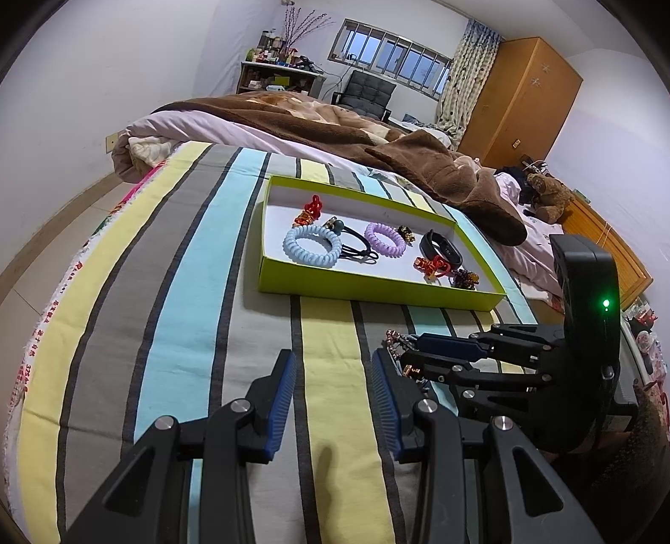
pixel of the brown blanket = (358, 133)
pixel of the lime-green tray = (378, 295)
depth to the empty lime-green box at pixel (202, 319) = not in the image
